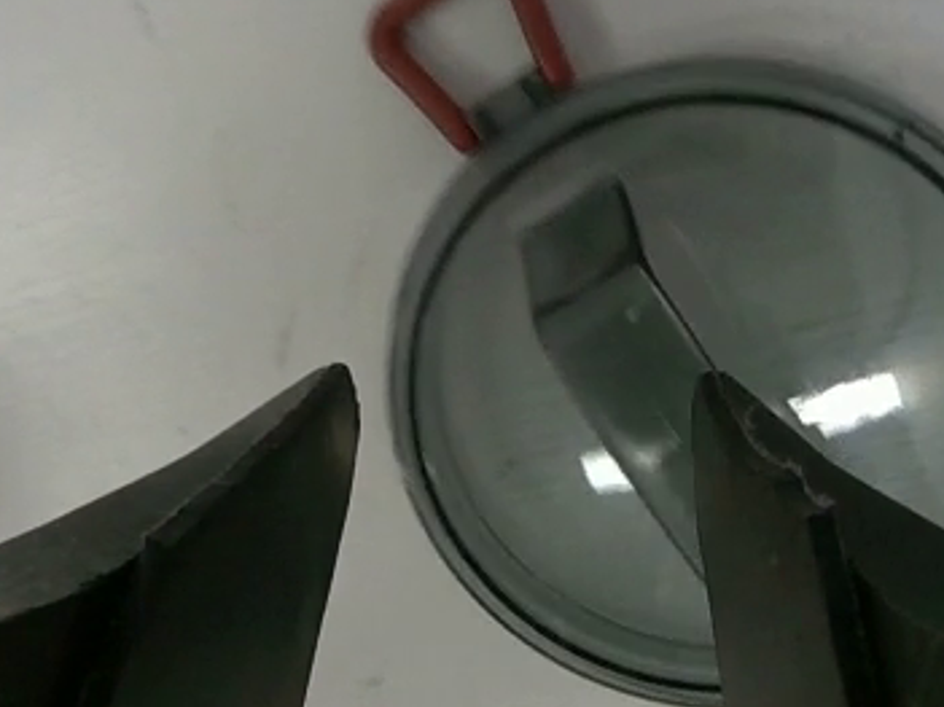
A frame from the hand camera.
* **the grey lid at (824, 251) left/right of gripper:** right
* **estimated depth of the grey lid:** 8.6 inches
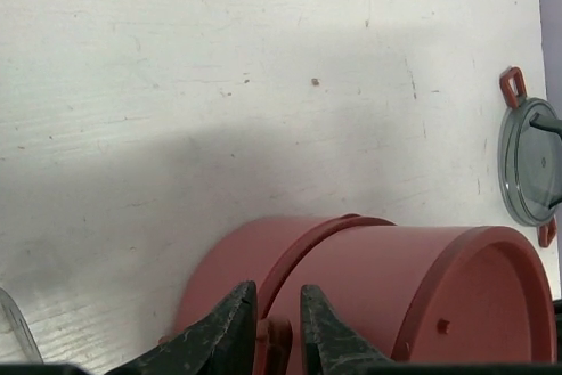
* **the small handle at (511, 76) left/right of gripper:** right
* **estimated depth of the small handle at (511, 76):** 18.3 inches
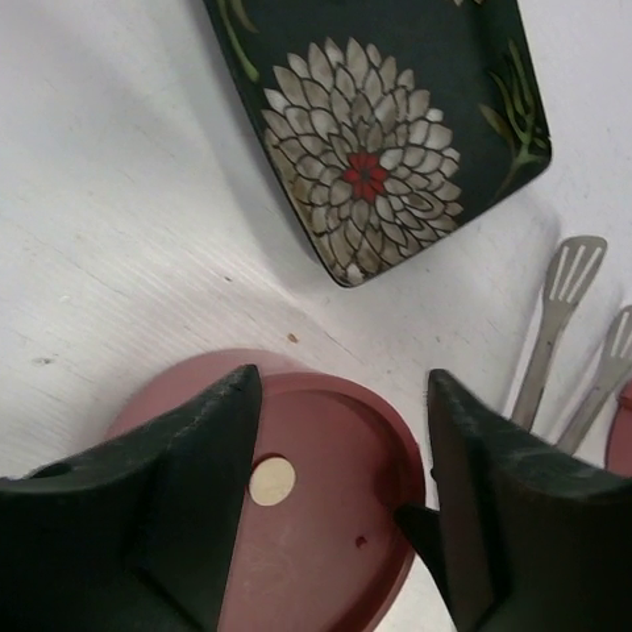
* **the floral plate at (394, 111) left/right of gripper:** right
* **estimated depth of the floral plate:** 11.6 inches
